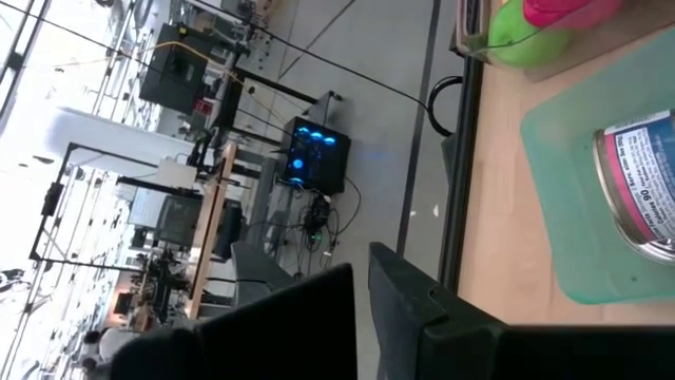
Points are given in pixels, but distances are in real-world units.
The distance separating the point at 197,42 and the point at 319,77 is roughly 1.20 m.
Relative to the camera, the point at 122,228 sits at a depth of 3.10 m.
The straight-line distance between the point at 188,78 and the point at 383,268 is 2.63 m.
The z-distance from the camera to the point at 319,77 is 3.28 m.
